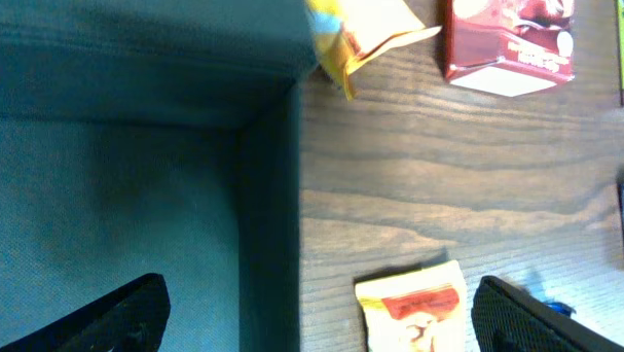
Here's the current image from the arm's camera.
the point at (x=574, y=47) depth from viewpoint (inches): 10.3
the point at (x=449, y=102) camera distance (inches): 8.1
the point at (x=19, y=217) z distance from camera (inches): 4.8
the point at (x=221, y=338) camera depth (inches): 5.8
the point at (x=368, y=53) depth estimate (inches): 6.0
est. distance the point at (x=162, y=169) to the point at (x=19, y=217) (inches): 2.0
